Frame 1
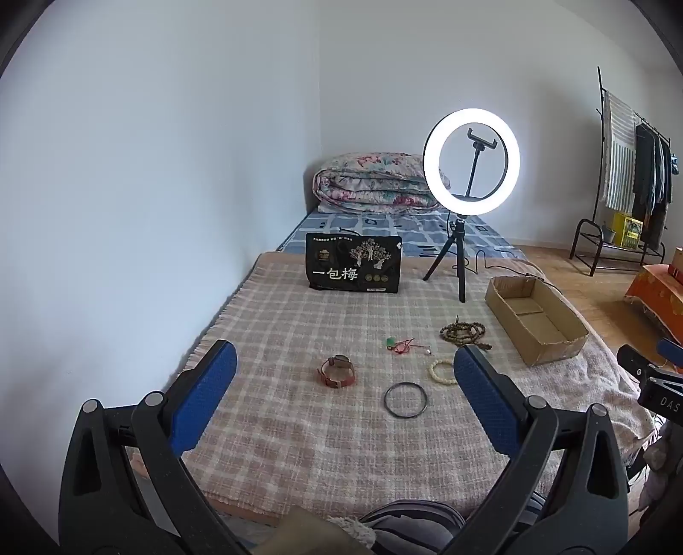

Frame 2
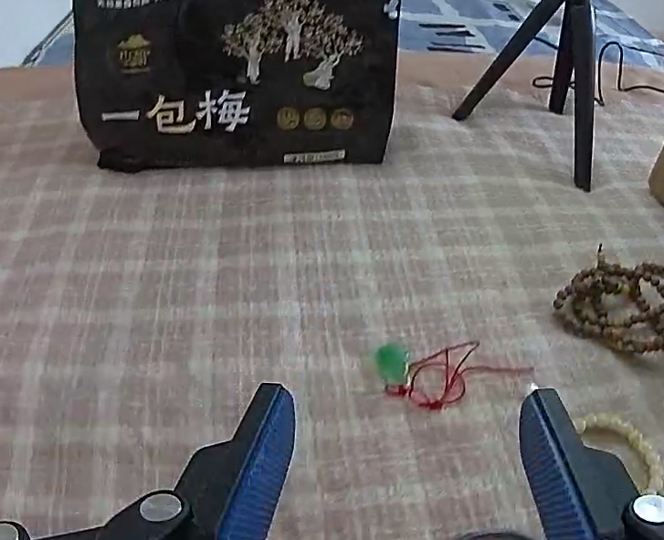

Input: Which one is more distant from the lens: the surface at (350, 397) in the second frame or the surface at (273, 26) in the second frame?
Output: the surface at (273, 26) in the second frame
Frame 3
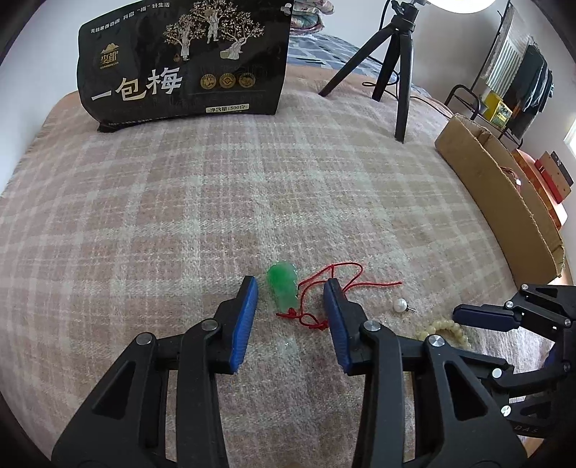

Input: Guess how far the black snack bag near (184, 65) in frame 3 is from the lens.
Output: 6.2 in
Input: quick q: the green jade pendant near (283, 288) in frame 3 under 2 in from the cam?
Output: no
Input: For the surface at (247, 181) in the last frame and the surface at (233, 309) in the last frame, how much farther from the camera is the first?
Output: 2.8 in
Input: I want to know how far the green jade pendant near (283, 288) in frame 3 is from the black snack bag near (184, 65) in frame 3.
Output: 8.7 in
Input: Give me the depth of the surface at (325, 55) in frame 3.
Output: 21.5 in
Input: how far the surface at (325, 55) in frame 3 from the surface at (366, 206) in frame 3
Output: 25.7 in
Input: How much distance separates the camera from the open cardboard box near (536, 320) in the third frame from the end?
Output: 19.7 in
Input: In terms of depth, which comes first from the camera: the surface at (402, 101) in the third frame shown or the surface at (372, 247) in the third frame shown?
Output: the surface at (372, 247) in the third frame shown
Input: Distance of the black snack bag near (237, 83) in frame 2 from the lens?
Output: 15.3 in
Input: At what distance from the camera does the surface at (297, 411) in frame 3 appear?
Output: 3.4 in
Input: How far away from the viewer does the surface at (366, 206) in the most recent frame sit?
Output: 6.7 in
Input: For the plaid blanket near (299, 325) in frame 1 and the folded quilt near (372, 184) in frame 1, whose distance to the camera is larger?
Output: the folded quilt
